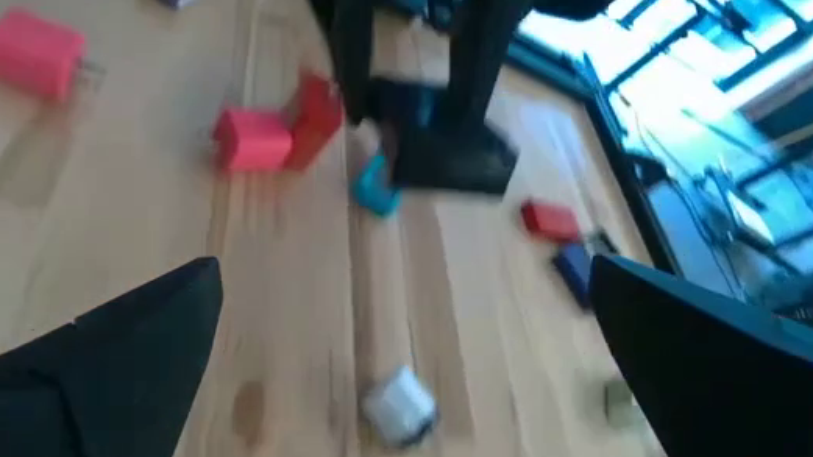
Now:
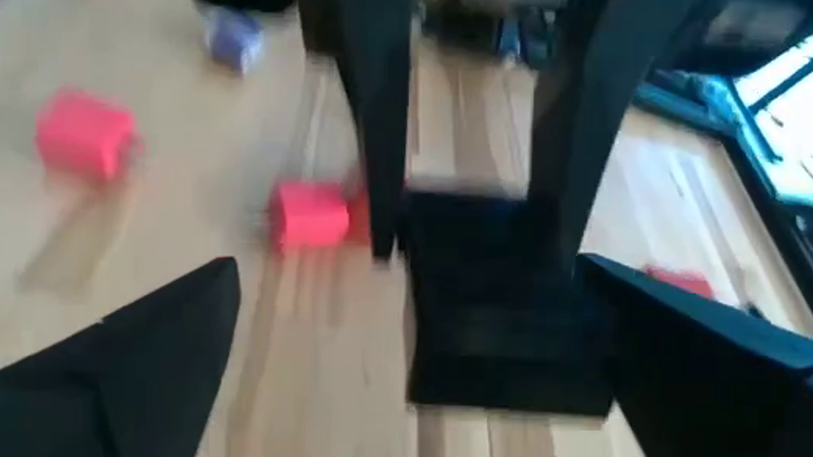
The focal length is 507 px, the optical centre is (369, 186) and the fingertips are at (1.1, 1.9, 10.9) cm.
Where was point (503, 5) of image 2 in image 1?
out of view
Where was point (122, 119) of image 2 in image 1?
[73, 41]
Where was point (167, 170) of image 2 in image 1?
[116, 95]
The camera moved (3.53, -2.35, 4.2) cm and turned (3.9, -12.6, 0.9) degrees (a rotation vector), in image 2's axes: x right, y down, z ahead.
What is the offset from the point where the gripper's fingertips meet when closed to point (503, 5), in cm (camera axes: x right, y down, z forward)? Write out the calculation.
In image 1: out of view, so can't triangulate
Depth ≈ 14.4 cm
Right of the camera = (x − centre x) × depth ÷ focal length = (503 − 369) × 14.4 ÷ 507 = 3.8 cm
Down from the camera = (y − centre y) × depth ÷ focal length = (5 − 186) × 14.4 ÷ 507 = -5.1 cm
Offset = (right, down, depth) − fingertips = (3.8, -5.1, 14.4) − (1.1, 1.9, 10.9) = (2.7, -7.0, 3.5) cm
Is that point where the fingertips would close? no
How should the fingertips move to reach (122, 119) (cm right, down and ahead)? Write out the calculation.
In image 1: (73, 41)
Lens distortion: small
Without the rotation = (73, 41) rotated by (-3.9, 12.6, -0.9) degrees = (209, 93)
Disparity in x = 209 − 122 = 87 px
Pixels from centre = 209 − 369 = -160 px
Depth = (focal length × move right − pixels from centre × move ahead) ÷ disparity = (507 × 3.53 − (-160) × 4.2) ÷ 87 = (1789.71 − (-672)) ÷ 87 = 2461.71 ÷ 87 = 28.3 cm
Right of the camera = (x − centre x) × depth ÷ focal length = (122 − 369) × 28.3 ÷ 507 = -13.8 cm
Down from the camera = (y − centre y) × depth ÷ focal length = (119 − 186) × 28.3 ÷ 507 = -3.7 cm
Offset = (right, down, depth) − fingertips = (-13.8, -3.7, 28.3) − (1.1, 1.9, 10.9) = (-14.9, -5.6, 17.4) cm
Is that point where the fingertips would close? no
